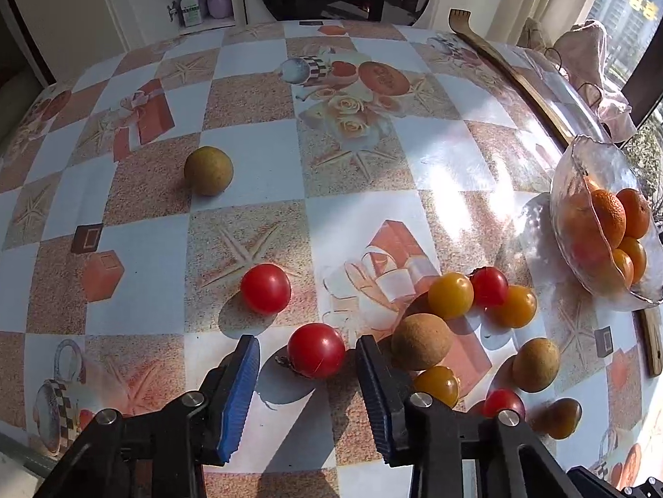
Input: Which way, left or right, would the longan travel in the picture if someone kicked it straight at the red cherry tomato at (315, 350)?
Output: left
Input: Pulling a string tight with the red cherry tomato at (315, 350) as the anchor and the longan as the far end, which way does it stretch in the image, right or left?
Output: right
